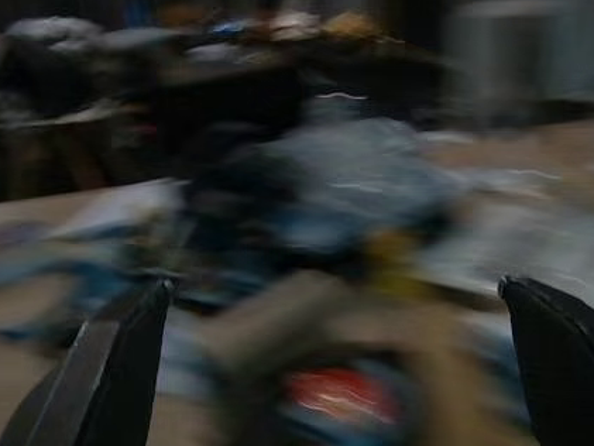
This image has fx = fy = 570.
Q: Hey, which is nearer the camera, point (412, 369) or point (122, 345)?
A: Point (122, 345)
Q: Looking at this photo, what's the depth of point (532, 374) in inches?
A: 3.9 inches
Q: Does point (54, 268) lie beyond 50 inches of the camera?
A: Nope
